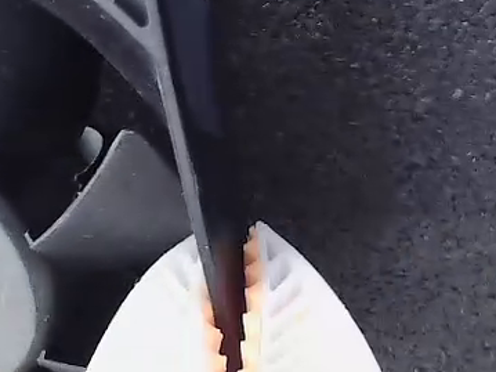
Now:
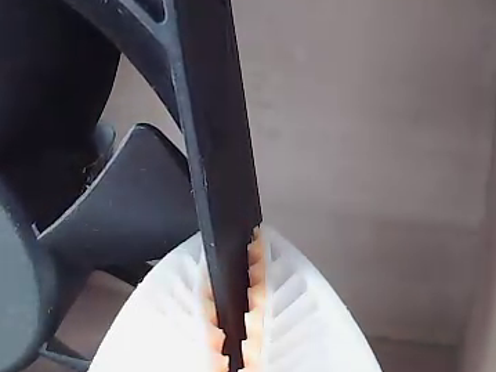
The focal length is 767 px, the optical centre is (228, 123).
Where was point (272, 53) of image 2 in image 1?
out of view
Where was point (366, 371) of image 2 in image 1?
on the gripper
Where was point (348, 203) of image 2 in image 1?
out of view
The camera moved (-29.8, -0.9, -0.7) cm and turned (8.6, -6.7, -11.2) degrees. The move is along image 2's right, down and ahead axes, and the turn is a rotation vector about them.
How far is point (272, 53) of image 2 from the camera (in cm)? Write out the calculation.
Match in image 1: out of view, so can't triangulate
Depth ≈ 20.0 cm
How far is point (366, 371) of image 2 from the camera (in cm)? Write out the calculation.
Match in image 1: it moves with the camera, so can't triangulate
Depth ≈ 10.6 cm
